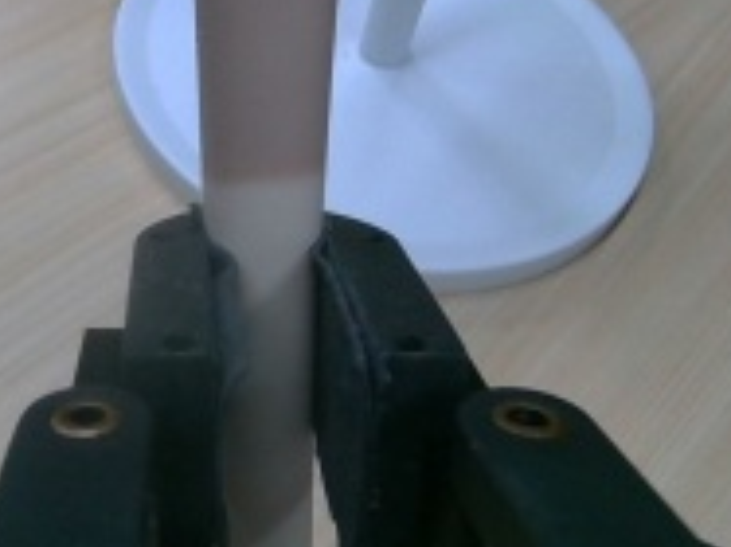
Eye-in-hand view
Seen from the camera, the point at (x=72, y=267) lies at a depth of twenty-six centimetres.
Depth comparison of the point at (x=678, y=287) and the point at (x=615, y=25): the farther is the point at (x=615, y=25).
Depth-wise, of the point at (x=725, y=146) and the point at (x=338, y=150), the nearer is the point at (x=338, y=150).
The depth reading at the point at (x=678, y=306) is thirty-one centimetres.
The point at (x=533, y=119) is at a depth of thirty-four centimetres.
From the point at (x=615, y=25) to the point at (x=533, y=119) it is nine centimetres.
